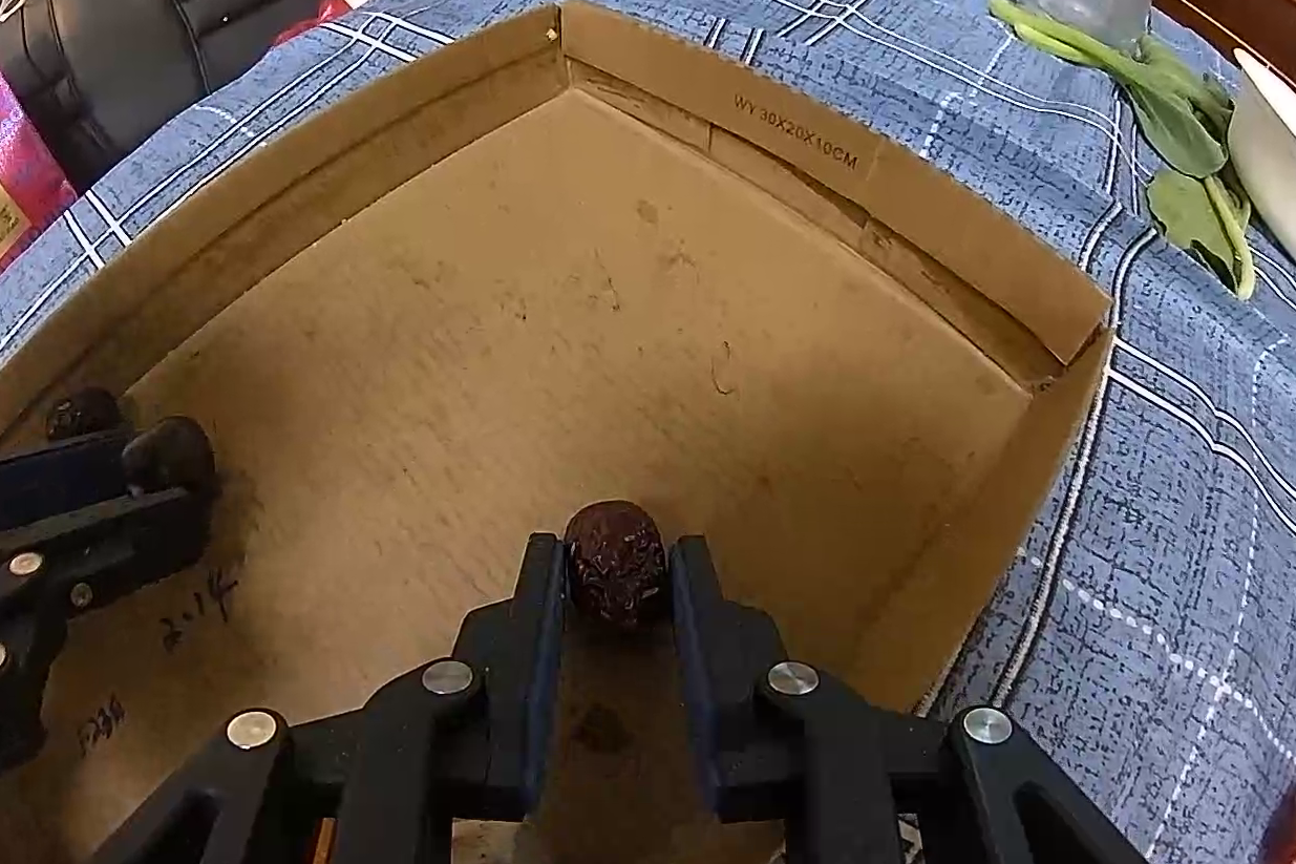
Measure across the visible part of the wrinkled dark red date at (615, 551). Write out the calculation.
Actual span ≈ 2.6 cm
Opposite edges: (610, 501), (624, 634)
Span in pixels = √((624 - 610)² + (634 - 501)²) = 134 px
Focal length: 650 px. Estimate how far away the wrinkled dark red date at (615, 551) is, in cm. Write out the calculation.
Distance from the camera = focal length × actual span / span in pixels = 650 × 2.6 / 134 = 12.6 cm
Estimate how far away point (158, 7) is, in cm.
65.2
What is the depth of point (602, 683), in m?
0.118
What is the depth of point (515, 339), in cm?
16.4
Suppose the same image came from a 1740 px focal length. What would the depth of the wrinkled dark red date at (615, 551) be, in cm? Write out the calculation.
Distance from the camera = focal length × actual span / span in pixels = 1740 × 2.6 / 134 = 33.8 cm
